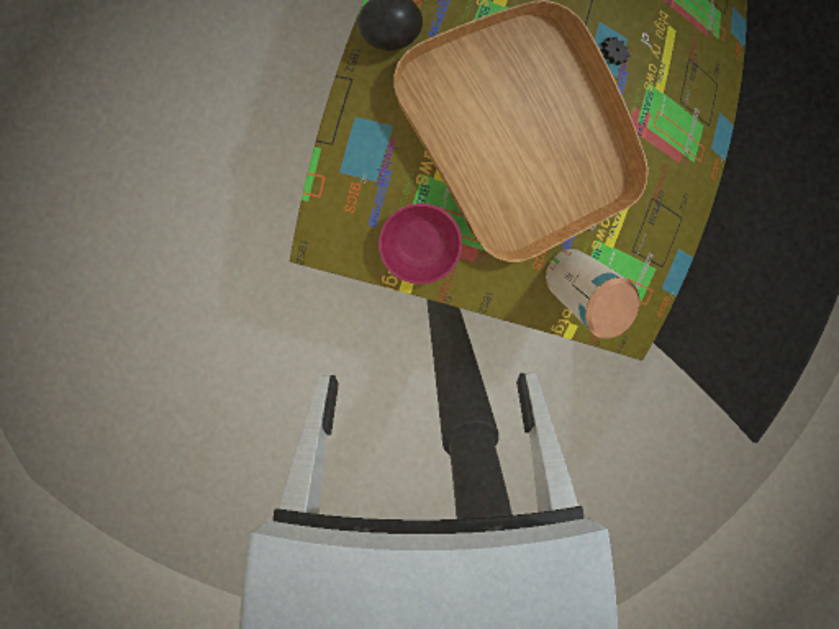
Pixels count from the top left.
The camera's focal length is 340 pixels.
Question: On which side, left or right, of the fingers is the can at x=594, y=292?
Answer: right

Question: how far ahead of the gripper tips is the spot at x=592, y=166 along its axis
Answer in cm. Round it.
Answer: ~30 cm

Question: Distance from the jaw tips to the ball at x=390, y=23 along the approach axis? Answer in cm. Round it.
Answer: ~29 cm

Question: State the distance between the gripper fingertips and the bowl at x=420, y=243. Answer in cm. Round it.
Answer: ~28 cm

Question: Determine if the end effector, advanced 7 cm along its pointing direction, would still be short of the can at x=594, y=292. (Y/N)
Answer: Y

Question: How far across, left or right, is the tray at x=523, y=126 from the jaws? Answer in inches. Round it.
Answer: right 4 in

